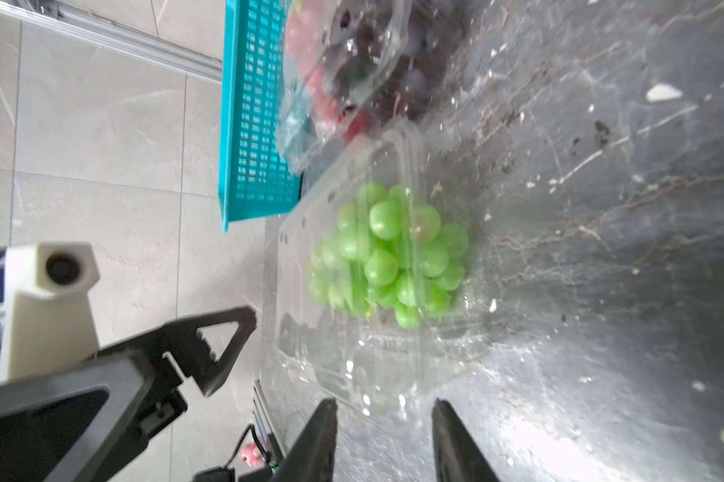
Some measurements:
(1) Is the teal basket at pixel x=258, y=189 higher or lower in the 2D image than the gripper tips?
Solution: higher
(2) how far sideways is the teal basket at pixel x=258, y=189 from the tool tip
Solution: 18.4 centimetres to the left
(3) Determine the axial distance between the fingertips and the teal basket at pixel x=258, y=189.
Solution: ~32.7 centimetres
